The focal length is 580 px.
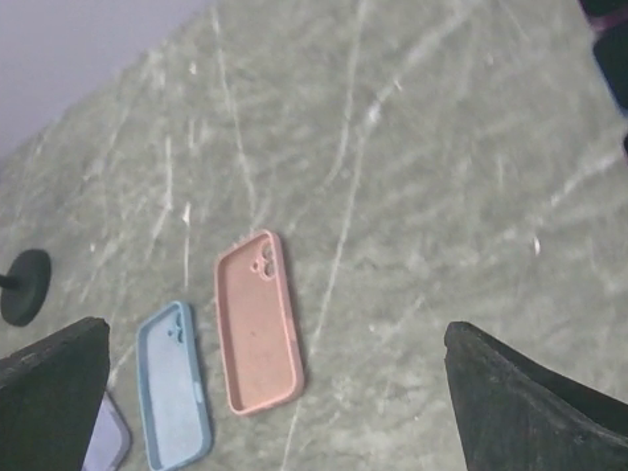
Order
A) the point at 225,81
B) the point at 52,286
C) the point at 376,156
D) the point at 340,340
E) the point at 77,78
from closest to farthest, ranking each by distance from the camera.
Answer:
the point at 340,340
the point at 376,156
the point at 225,81
the point at 52,286
the point at 77,78

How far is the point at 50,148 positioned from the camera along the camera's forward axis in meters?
0.88

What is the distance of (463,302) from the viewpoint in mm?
389

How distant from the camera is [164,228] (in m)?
0.63

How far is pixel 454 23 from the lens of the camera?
46.7cm

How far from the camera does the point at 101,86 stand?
0.83 meters

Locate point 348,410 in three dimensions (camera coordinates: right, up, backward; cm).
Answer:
(2.5, -12.8, -41.7)

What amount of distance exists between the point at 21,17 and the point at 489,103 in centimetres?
61.8

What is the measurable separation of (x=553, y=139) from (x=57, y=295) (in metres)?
0.61

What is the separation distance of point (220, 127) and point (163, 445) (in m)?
0.33

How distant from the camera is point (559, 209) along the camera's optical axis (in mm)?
368

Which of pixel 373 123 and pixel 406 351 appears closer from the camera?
pixel 406 351

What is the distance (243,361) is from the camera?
0.49m

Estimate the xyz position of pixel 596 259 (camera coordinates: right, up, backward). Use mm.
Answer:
(169, -15, -346)

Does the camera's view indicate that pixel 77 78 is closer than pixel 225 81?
No

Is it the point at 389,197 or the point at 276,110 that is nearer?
the point at 389,197

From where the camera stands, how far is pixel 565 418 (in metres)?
0.08

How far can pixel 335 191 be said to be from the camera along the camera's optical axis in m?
0.49

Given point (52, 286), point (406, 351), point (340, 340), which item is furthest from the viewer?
point (52, 286)

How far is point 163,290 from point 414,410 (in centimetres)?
31.5

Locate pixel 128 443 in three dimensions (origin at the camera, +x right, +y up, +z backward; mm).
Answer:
(-183, -205, -550)

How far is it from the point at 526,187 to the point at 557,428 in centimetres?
32.7

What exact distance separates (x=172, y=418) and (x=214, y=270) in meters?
0.14
